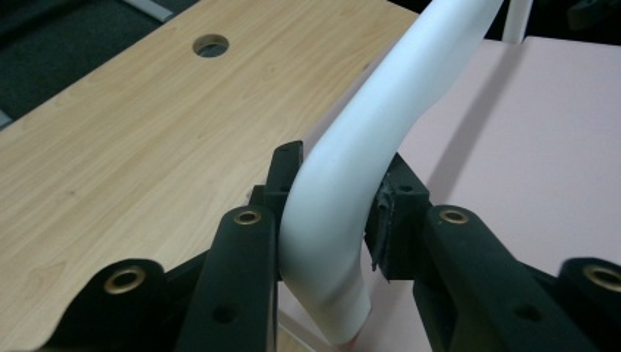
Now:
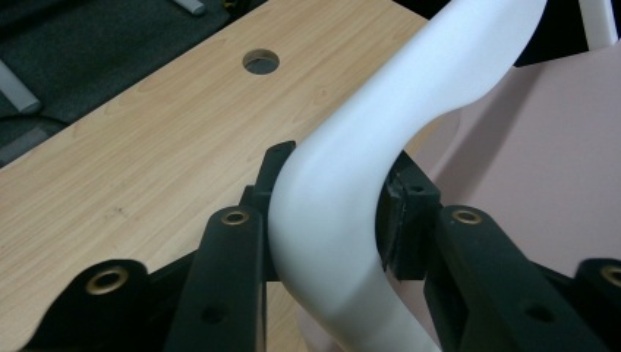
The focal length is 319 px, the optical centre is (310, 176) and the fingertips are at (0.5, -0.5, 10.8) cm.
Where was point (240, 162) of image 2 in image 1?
[191, 139]
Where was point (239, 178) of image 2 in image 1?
[190, 154]
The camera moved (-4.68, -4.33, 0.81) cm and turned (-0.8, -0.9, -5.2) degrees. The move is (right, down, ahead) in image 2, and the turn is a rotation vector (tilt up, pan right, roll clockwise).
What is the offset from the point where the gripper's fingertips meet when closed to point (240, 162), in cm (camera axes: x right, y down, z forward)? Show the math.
Same point in image 1: (191, 139)
Lens distortion: small
Without the rotation = (191, 139) rotated by (0.8, 0.9, 5.2) degrees = (200, 124)
Parallax in x = 200 - 240 = -40 px
Pixels from centre = 200 - 310 = -110 px
Depth = (focal length × move right - pixels from centre × move ahead) / parallax = (319 × (-4.68) - (-110) × 0.81) / (-40) = (-1492.92 - (-89.1)) / (-40) = -1403.82 / (-40) = 35.1 cm
Right of the camera = (x - centre x) × depth / focal length = (240 - 310) × 35.1 / 319 = -7.7 cm
Down from the camera = (y - centre y) × depth / focal length = (162 - 176) × 35.1 / 319 = -1.5 cm
From the fingertips = (right, down, depth) - fingertips = (-7.7, -1.5, 35.1) - (0.5, -0.5, 10.8) = (-8.2, -1.0, 24.3) cm
Between the fingers? no
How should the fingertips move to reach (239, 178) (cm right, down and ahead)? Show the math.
Same point in image 1: (190, 154)
Lens distortion: small
Without the rotation = (190, 154) rotated by (0.8, 0.9, 5.2) degrees = (198, 139)
Parallax in x = 198 - 239 = -41 px
Pixels from centre = 198 - 310 = -112 px
Depth = (focal length × move right - pixels from centre × move ahead) / parallax = (319 × (-4.68) - (-112) × 0.81) / (-41) = (-1492.92 - (-90.72)) / (-41) = -1402.2 / (-41) = 34.2 cm
Right of the camera = (x - centre x) × depth / focal length = (239 - 310) × 34.2 / 319 = -7.6 cm
Down from the camera = (y - centre y) × depth / focal length = (178 - 176) × 34.2 / 319 = 0.2 cm
From the fingertips = (right, down, depth) - fingertips = (-7.6, 0.2, 34.2) - (0.5, -0.5, 10.8) = (-8.1, 0.7, 23.4) cm
Between the fingers? no
